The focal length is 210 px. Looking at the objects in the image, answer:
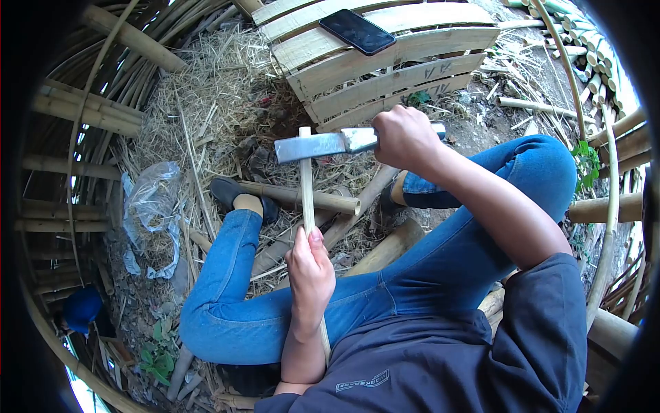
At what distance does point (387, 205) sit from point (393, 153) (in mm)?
344

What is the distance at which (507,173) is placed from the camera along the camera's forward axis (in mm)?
239

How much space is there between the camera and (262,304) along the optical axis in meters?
0.37

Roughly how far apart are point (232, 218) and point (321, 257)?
36.7cm

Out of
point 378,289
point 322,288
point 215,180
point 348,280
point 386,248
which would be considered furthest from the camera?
point 215,180

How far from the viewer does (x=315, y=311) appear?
270mm

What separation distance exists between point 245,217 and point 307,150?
14.63 inches

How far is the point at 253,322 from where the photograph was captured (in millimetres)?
334

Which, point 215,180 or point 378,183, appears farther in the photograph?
point 215,180

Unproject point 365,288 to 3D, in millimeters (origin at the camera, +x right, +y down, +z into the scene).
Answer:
(61, 151, 405)

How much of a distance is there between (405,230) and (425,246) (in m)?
0.17

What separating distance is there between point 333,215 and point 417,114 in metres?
0.40

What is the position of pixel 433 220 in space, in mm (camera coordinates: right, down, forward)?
(299, 21, 599)

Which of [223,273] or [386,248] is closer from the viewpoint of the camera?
[223,273]

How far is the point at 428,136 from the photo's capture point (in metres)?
0.25

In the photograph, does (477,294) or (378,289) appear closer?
(477,294)

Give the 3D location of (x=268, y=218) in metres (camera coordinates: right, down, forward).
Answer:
(-0.209, 0.016, 0.632)

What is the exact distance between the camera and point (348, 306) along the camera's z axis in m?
0.39

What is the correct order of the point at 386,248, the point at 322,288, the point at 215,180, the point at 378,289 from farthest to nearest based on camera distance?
1. the point at 215,180
2. the point at 386,248
3. the point at 378,289
4. the point at 322,288

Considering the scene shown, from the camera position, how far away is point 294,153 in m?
0.26

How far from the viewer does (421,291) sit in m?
0.34

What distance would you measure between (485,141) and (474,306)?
591 millimetres

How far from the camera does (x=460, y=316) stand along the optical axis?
29.7 centimetres
